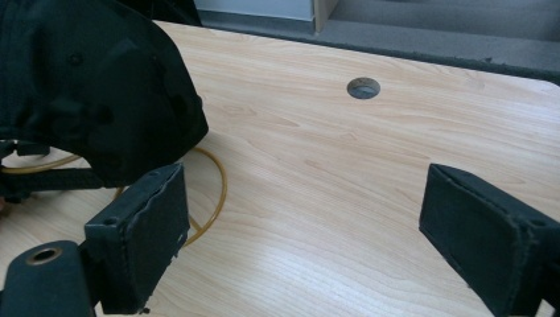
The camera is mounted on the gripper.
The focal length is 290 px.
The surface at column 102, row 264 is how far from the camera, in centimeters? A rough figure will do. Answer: approximately 6 cm
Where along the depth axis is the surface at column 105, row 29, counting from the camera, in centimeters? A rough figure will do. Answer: approximately 19 cm
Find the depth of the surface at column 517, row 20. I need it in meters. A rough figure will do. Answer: approximately 1.36 m
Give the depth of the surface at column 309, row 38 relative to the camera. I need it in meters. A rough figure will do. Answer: approximately 1.55 m
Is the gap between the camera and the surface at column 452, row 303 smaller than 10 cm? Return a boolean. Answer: false
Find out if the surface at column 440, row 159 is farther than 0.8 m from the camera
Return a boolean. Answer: false
